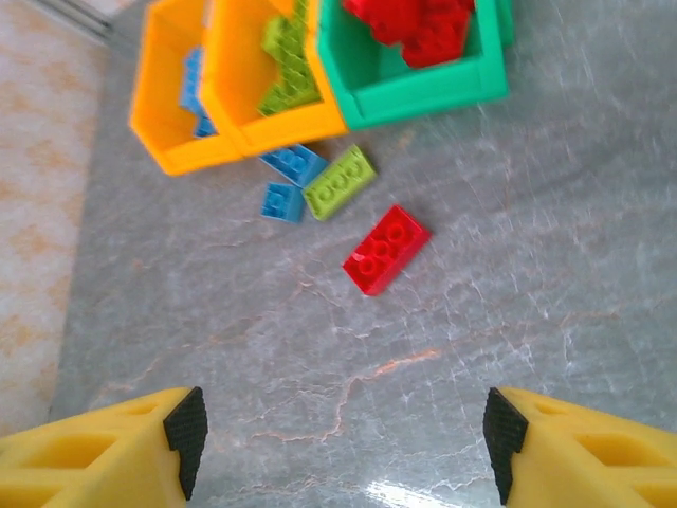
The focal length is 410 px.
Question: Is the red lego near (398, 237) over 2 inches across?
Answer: no

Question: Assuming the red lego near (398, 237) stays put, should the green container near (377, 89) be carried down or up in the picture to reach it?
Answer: down

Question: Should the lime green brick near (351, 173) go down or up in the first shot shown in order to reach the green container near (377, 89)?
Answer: up

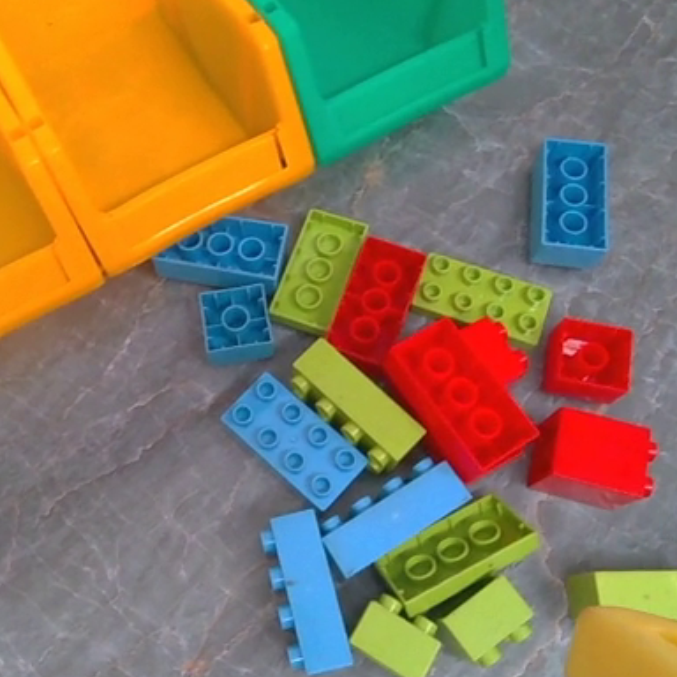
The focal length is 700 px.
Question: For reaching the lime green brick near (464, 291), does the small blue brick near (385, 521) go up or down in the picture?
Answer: up

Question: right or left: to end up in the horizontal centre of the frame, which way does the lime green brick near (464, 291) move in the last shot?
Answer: left

